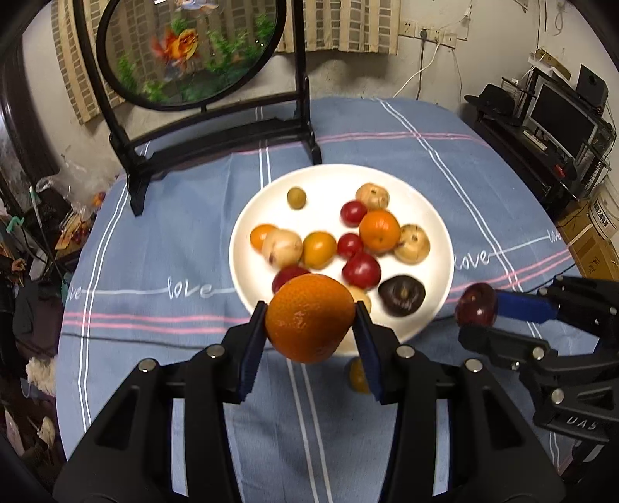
Along the camera's viewing axis, the surface at column 365, row 175 is 32.1 centimetres out.
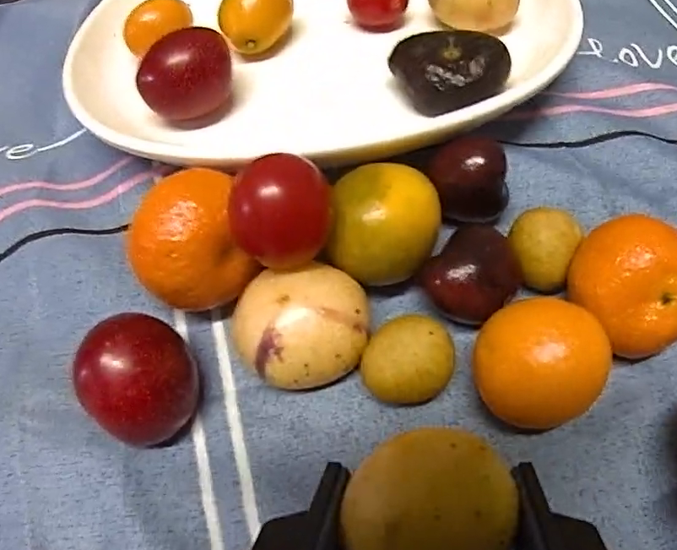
Along the camera's viewing axis, the surface at column 453, row 492 is 8.9 centimetres out.
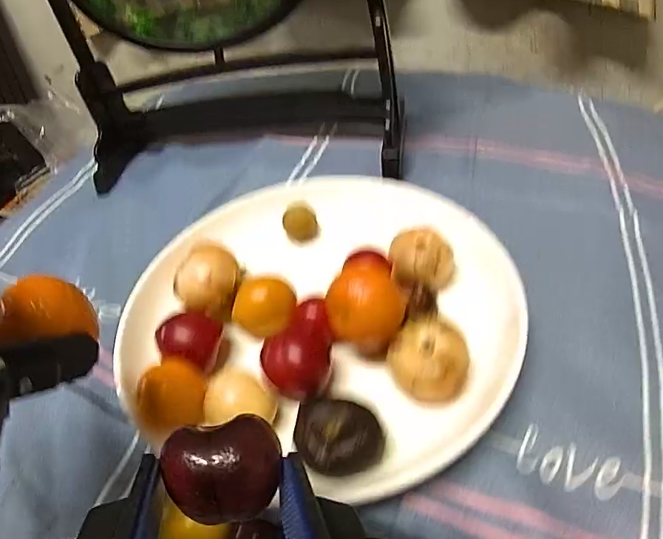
Along the camera's viewing axis, the surface at column 400, row 217 is 33.5 centimetres out.
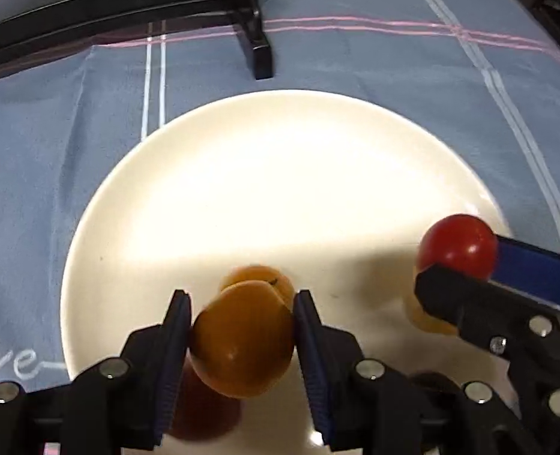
Along the camera's viewing axis, the surface at column 159, row 142 is 20.4 centimetres out.
